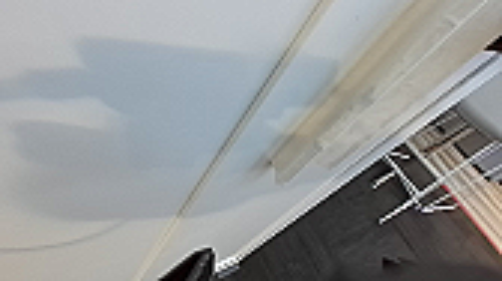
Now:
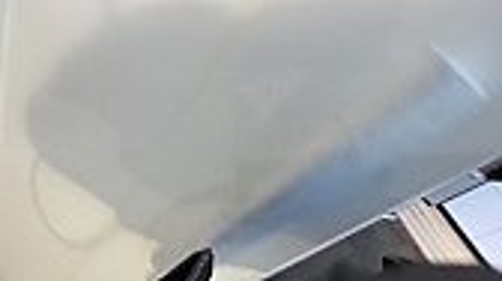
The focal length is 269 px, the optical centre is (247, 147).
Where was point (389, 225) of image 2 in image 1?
[449, 214]
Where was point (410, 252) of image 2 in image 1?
[479, 246]
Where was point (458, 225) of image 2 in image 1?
out of view
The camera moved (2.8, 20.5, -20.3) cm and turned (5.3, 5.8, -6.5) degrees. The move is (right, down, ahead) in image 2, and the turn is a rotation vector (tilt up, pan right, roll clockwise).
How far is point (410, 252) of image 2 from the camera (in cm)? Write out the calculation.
In image 1: (479, 246)
Lens distortion: small
With the camera's turn undone = (479, 246) rotated by (-5.3, -5.8, 6.5) degrees = (430, 290)
Disparity in y = 290 - 252 = 38 px
Pixels from centre = 290 - 147 = 143 px
Depth = (focal length * move down - pixels from centre * move ahead) / disparity = (269 * 20.5 - 143 * (-20.3)) / 38 = (5514.5 - (-2902.9)) / 38 = 8417.4 / 38 = 221.5 cm
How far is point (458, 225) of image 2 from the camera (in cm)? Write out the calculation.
In image 1: out of view, so can't triangulate
Estimated depth: about 307.5 cm
